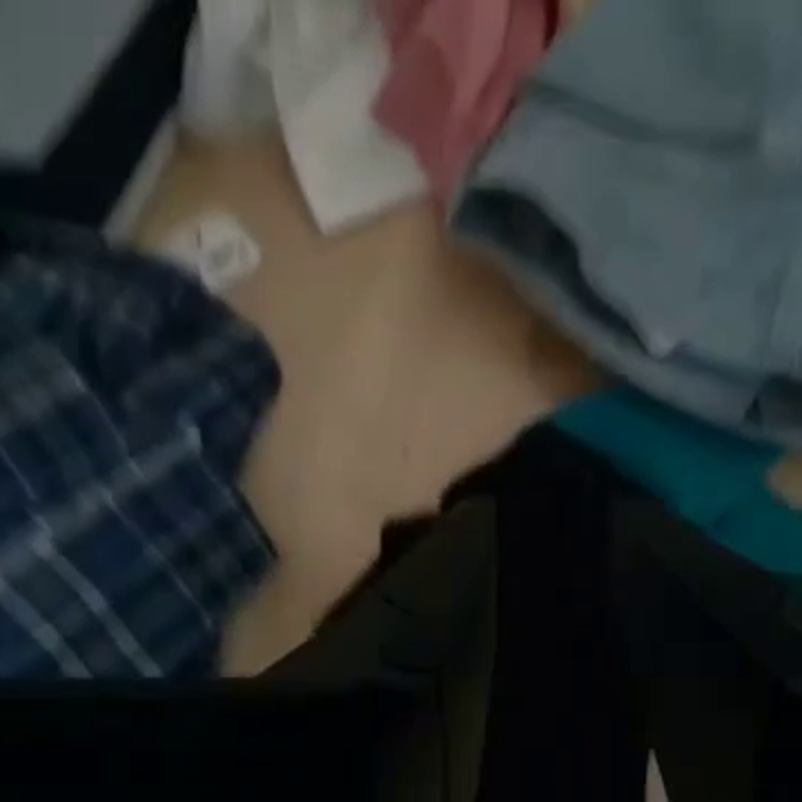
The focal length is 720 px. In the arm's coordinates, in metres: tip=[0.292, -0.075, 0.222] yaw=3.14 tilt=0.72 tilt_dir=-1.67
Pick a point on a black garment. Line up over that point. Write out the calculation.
Black garment: at (531, 624)
Where the gripper would land: (475, 632)
Offset right in the picture ≈ 0.023 m
Offset up in the picture ≈ 0.003 m
Picture right, in the arm's axes = (cos(yaw), sin(yaw)) = (cos(3.14), sin(3.14)) = (-1.000, 0.002)
Picture up, in the arm's axes = (-sin(yaw), cos(yaw)) = (-0.002, -1.000)
Move = offset right × picture right + offset up × picture up = 0.023 × (-1.000, 0.002) + 0.003 × (-0.002, -1.000) = (-0.023, -0.003) m
Target = tip + move = (0.292, -0.075) + (-0.023, -0.003) = (0.269, -0.078) m
Length of the move = √((-0.023)² + (-0.003)²) = 0.023 m
Lined up before moving (within 0.02 m)? 0.023 ≥ 0.02, so no
